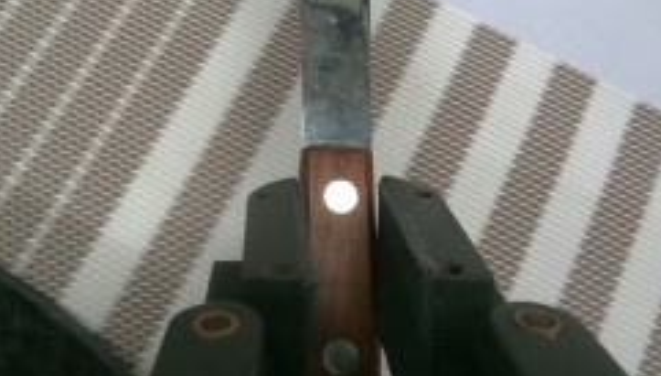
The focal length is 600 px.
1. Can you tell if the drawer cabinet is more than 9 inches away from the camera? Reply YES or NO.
drawer cabinet not visible
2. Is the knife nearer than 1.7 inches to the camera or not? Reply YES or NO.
NO
